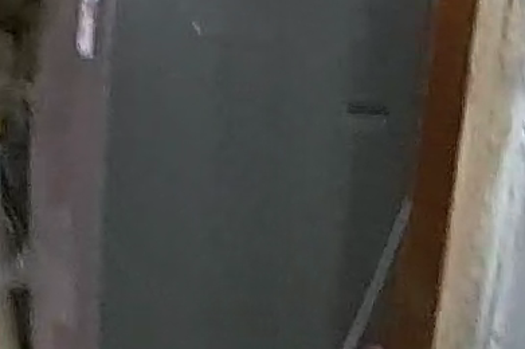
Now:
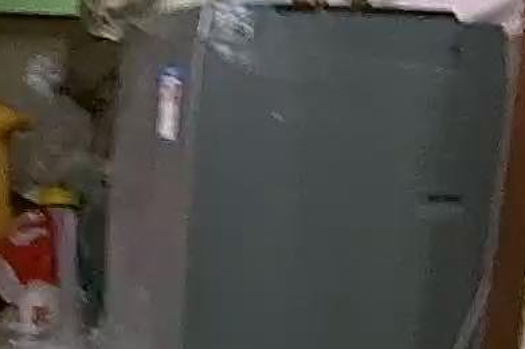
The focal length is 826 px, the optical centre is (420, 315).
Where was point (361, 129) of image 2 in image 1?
[284, 40]
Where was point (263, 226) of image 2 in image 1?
[183, 140]
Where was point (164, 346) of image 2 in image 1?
[85, 267]
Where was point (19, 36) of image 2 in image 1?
out of view
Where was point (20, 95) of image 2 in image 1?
out of view
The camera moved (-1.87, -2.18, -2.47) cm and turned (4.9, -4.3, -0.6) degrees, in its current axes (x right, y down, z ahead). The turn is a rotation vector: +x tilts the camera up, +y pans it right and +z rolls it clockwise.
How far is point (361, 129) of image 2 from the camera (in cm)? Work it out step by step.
Match in image 1: (284, 40)
Lens distortion: too large to triangulate
Estimated depth ≈ 114.5 cm
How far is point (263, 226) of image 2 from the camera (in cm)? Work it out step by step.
Match in image 1: (183, 140)
Lens distortion: too large to triangulate
Estimated depth ≈ 110.6 cm
